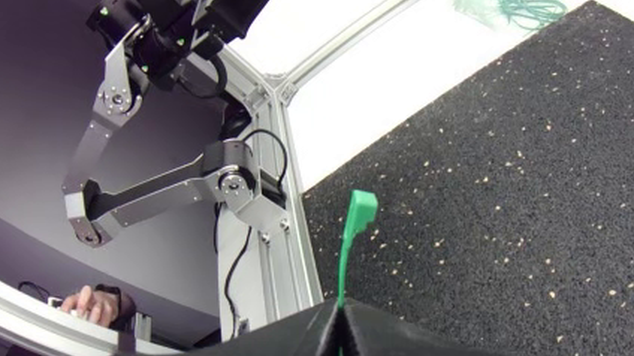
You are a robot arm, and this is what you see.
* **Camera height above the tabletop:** 32 centimeters.
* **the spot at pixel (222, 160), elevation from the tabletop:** 16 centimeters.
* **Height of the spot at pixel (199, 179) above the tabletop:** 17 centimeters.
